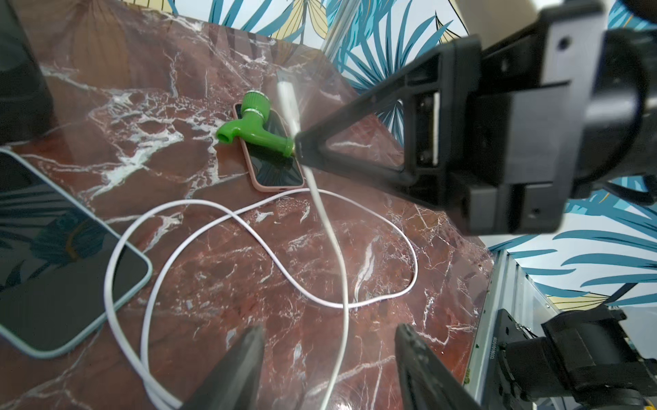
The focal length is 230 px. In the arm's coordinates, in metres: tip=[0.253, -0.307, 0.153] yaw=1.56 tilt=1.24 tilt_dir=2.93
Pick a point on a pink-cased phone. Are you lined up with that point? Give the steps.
Pink-cased phone: pixel (258, 185)
Where the gripper would land if it went straight down: (238, 374)
Gap right in the picture ≈ -0.024 m (measured parallel to the ground, though from here the point appears right of the landing spot)
Gap up in the picture ≈ 0.182 m
Picture right, in the arm's axes = (cos(yaw), sin(yaw)) = (cos(1.56), sin(1.56)) = (0.011, 1.000)
Picture up, in the arm's axes = (-sin(yaw), cos(yaw)) = (-1.000, 0.011)
Move = gap right * picture right + gap up * picture up = -0.024 * (0.011, 1.000) + 0.182 * (-1.000, 0.011) = (-0.182, -0.022) m
Goal = tip + move = (0.253, -0.307) + (-0.182, -0.022) = (0.071, -0.329) m
Length of the move = sqrt((-0.182)^2 + (-0.022)^2) = 0.183 m
Lined up (within 0.02 m)? 0.183 >= 0.02, so no
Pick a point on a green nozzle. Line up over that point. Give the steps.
Green nozzle: pixel (247, 127)
Where the gripper would land if it went straight down: (238, 374)
Gap right in the picture ≈ -0.061 m (measured parallel to the ground, though from here the point appears right of the landing spot)
Gap up in the picture ≈ 0.246 m
Picture right, in the arm's axes = (cos(yaw), sin(yaw)) = (cos(1.56), sin(1.56)) = (0.011, 1.000)
Picture up, in the arm's axes = (-sin(yaw), cos(yaw)) = (-1.000, 0.011)
Move = gap right * picture right + gap up * picture up = -0.061 * (0.011, 1.000) + 0.246 * (-1.000, 0.011) = (-0.247, -0.058) m
Goal = tip + move = (0.253, -0.307) + (-0.247, -0.058) = (0.006, -0.365) m
Length of the move = sqrt((-0.247)^2 + (-0.058)^2) = 0.254 m
Lined up to begin with (within 0.02 m)? 0.254 >= 0.02, so no
